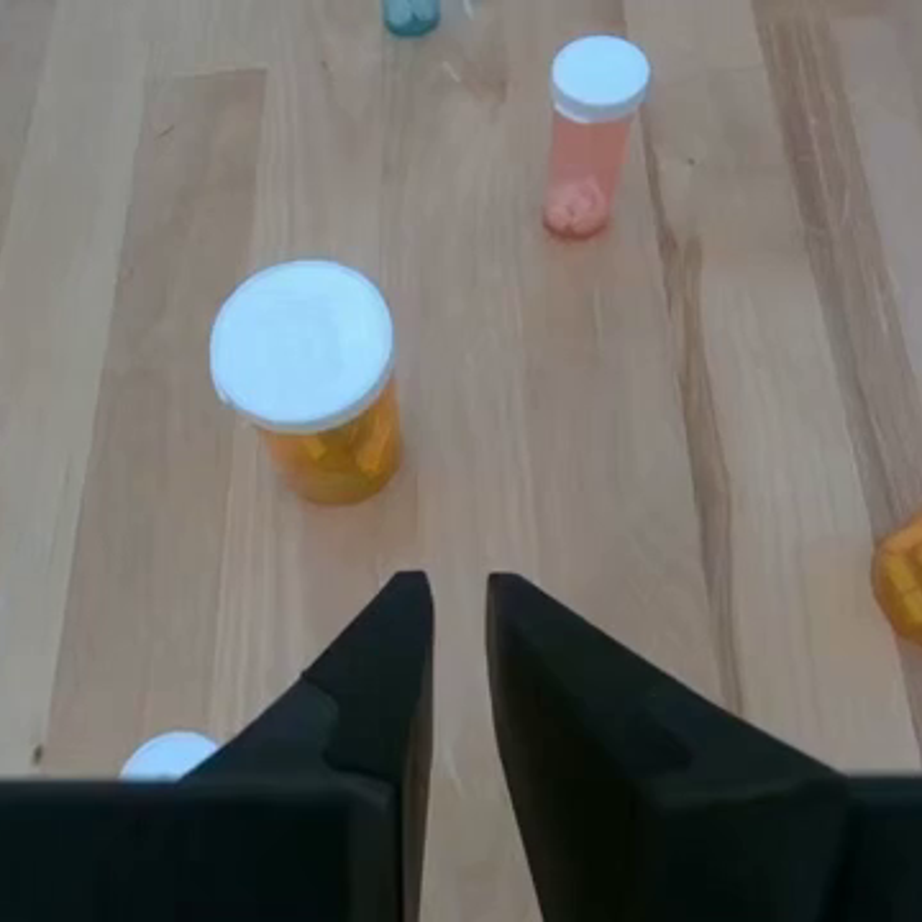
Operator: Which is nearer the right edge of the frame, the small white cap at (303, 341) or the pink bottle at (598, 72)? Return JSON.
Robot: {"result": "the pink bottle"}
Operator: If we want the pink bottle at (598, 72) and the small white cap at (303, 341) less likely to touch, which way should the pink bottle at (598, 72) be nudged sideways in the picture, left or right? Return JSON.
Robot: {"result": "right"}
